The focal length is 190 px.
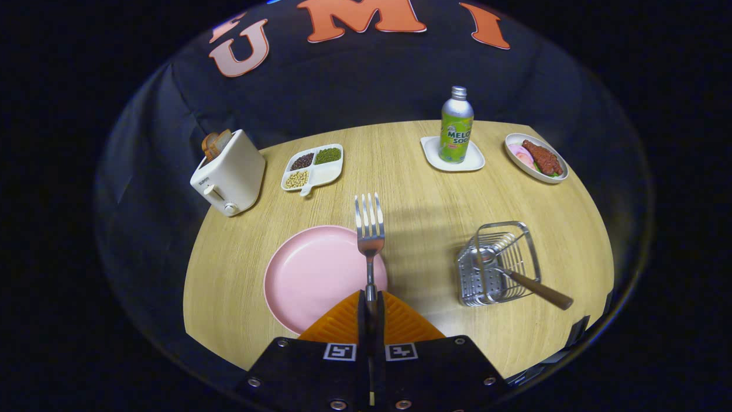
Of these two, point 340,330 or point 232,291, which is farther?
point 232,291

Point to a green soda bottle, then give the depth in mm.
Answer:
[456, 126], 296 mm

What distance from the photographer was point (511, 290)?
19.1 cm

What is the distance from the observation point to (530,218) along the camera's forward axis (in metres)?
0.262

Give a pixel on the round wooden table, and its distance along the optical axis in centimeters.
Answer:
(413,172), 39.2 centimeters

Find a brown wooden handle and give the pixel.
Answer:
(539,289)

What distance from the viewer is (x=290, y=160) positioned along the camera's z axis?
495 mm

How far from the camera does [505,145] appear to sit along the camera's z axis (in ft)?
1.188

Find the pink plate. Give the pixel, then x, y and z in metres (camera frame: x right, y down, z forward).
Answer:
(308, 275), at (-0.095, 0.128, 0.283)

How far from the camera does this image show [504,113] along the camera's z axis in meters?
0.496

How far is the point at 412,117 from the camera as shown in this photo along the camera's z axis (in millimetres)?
605

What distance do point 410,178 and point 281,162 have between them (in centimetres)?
38.9

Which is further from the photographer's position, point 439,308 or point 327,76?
point 327,76

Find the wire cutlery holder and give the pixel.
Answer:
[498, 263]

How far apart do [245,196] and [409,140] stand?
44.5 centimetres

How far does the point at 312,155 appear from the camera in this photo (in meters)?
0.490

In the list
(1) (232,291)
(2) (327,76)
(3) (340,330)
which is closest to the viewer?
(3) (340,330)

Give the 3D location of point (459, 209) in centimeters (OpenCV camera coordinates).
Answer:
(16.6, 0.6, 31.2)

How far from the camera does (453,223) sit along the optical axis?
0.980ft

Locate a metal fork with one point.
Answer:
[370,229]

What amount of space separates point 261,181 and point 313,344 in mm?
531

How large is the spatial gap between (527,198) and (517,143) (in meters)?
0.214

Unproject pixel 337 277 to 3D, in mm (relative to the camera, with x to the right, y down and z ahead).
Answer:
(-45, 125, 275)
